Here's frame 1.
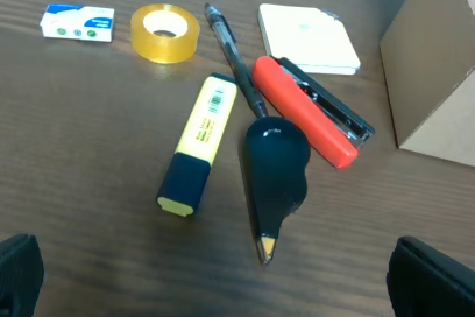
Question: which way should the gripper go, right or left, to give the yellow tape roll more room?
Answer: right

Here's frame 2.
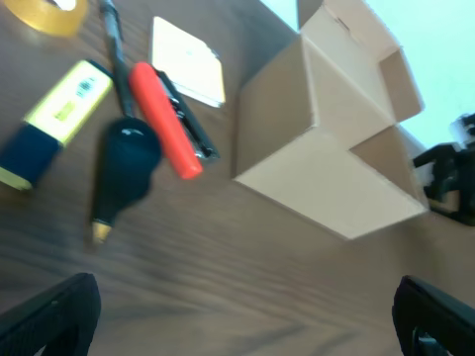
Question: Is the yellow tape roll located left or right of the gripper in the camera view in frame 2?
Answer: left

